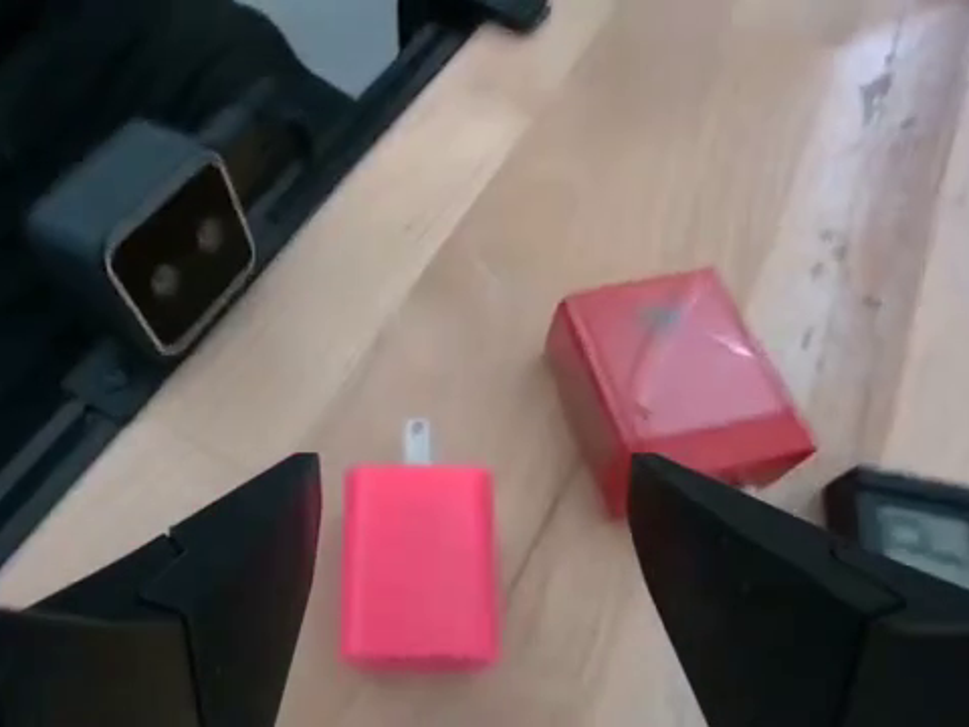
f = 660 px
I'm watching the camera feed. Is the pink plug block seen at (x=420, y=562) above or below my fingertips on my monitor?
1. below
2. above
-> 1
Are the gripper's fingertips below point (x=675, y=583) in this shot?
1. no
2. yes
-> 1
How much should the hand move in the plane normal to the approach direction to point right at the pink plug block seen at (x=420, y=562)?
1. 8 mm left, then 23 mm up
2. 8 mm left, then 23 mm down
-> 2
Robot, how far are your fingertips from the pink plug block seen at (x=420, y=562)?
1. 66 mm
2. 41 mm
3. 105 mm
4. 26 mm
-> 4
